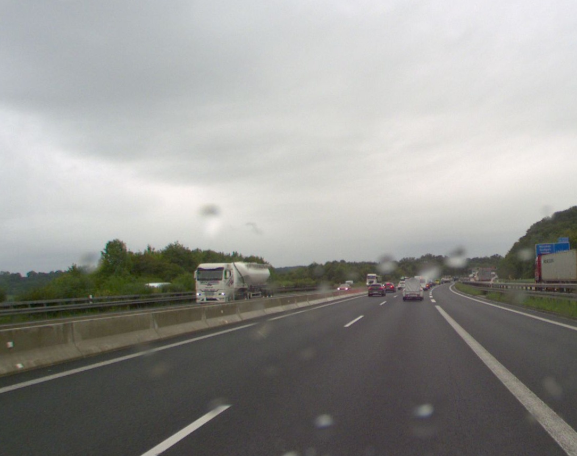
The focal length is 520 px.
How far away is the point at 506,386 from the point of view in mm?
6668

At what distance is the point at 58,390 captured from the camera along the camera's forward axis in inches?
341

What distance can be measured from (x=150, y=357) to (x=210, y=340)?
3.41 m

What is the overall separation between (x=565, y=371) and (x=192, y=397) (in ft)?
19.1

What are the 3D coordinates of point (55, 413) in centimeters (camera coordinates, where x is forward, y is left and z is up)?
(700, 275, -228)

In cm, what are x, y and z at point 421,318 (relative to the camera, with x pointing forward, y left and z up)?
(2055, -560, -368)

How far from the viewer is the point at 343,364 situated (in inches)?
376

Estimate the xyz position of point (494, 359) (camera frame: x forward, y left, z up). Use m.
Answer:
(9.16, -3.98, -2.47)

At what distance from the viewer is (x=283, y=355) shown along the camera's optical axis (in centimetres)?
1133

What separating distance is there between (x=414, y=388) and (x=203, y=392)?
3046mm

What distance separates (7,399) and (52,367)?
3037mm

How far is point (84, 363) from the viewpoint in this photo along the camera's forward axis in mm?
11558

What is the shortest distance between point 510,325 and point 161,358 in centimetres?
1084

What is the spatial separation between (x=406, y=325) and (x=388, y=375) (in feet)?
31.9

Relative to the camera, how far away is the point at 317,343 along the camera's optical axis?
42.2 feet

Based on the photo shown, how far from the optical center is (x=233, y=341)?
48.8 ft

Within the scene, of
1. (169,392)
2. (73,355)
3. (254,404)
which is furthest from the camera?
(73,355)

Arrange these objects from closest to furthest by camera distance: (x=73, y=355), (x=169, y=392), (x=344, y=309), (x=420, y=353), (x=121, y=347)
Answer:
1. (x=169, y=392)
2. (x=420, y=353)
3. (x=73, y=355)
4. (x=121, y=347)
5. (x=344, y=309)

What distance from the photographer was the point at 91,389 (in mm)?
8526

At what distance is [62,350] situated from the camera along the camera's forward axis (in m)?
12.0

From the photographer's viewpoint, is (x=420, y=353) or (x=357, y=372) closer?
(x=357, y=372)

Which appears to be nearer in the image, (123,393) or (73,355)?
(123,393)

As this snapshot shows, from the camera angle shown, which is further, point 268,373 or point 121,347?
point 121,347
